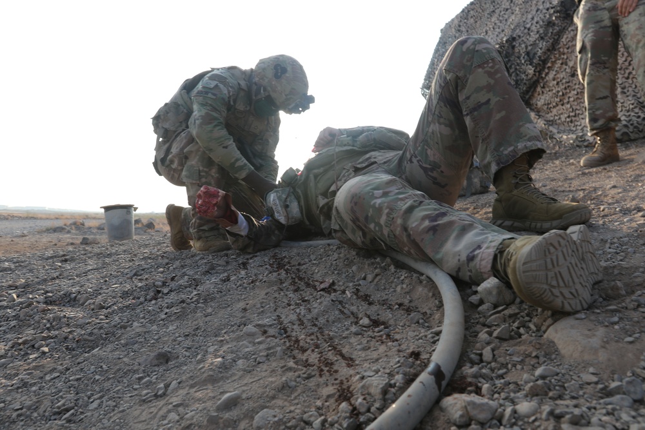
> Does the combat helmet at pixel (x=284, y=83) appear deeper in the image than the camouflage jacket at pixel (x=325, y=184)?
Yes.
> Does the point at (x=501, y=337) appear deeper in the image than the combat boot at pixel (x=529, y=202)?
No.
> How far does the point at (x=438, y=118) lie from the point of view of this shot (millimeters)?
1781 mm.
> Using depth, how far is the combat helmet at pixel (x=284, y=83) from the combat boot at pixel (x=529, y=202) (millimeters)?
1410 mm.
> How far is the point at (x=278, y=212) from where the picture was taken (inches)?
88.0 in.
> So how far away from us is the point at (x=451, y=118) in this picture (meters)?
1.762 m.
